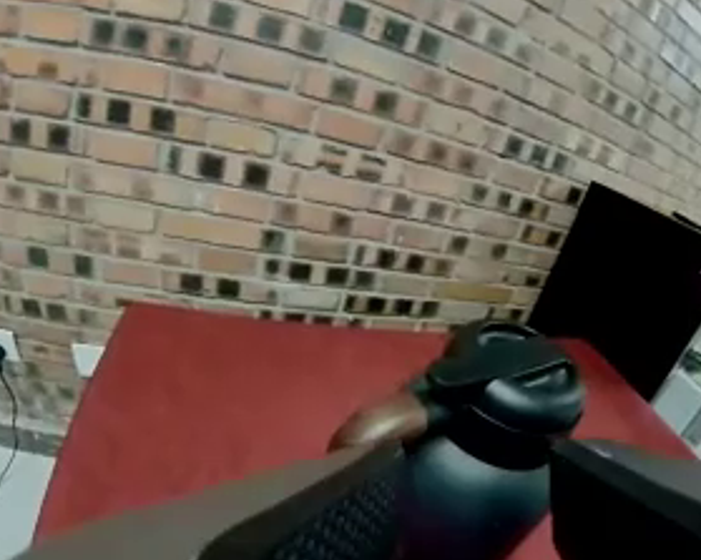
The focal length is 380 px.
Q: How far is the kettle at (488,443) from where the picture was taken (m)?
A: Estimated at 0.175 meters.
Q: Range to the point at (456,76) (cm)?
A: Looks like 61.2 centimeters.
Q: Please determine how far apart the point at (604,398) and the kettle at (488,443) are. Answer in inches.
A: Looks like 19.7 inches.
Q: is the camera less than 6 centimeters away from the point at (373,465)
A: nope
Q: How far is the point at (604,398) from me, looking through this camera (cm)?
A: That's 52.0 centimeters.
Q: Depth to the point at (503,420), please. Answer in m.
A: Somewhere near 0.169 meters.
